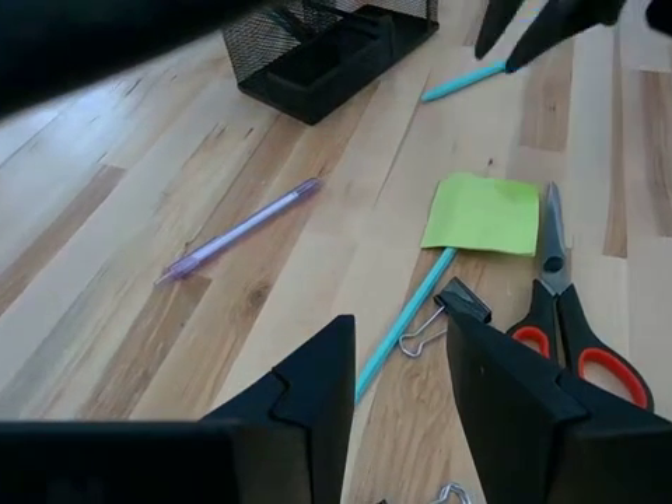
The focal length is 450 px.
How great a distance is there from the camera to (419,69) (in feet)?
1.50

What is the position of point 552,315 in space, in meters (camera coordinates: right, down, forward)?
(0.130, 0.038, 0.265)

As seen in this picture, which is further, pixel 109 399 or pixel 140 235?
pixel 140 235

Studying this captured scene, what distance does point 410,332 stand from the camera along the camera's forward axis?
0.908 ft

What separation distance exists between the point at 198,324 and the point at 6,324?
0.442 ft

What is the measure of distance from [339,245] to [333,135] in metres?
0.13

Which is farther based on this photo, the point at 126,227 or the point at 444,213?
the point at 126,227

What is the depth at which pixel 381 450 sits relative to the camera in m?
0.24

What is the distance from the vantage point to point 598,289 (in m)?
0.28

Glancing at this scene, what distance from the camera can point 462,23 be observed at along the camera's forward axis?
0.51 metres

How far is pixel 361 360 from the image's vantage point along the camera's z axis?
0.27m

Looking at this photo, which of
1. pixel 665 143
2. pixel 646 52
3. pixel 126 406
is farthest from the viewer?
pixel 646 52

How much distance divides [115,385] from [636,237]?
35.2 cm

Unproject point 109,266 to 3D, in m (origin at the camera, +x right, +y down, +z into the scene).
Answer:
(-0.164, 0.011, 0.339)

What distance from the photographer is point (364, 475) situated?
22.9cm

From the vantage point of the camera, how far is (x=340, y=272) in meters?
0.31

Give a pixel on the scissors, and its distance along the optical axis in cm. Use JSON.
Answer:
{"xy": [570, 325], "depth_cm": 25.8}

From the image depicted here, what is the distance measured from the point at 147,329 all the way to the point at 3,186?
9.01 inches
